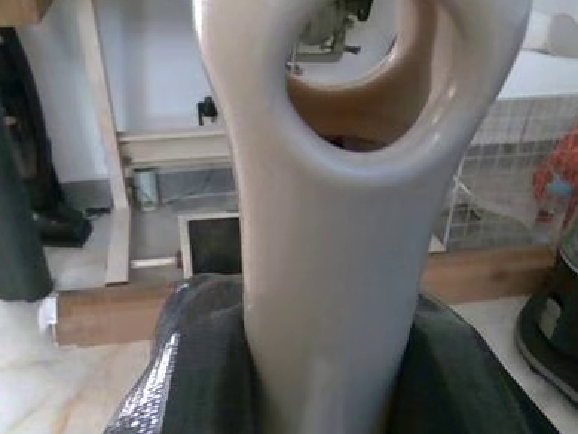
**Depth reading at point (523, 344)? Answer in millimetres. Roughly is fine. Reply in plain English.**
Point (523, 344) sits about 1096 millimetres away.

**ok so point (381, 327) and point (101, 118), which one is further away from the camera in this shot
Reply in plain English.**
Point (101, 118) is further away.

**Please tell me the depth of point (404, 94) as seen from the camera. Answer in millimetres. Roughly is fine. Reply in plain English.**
About 66 millimetres from the camera.

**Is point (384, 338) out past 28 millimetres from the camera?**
Yes.

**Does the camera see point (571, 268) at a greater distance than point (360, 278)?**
Yes.

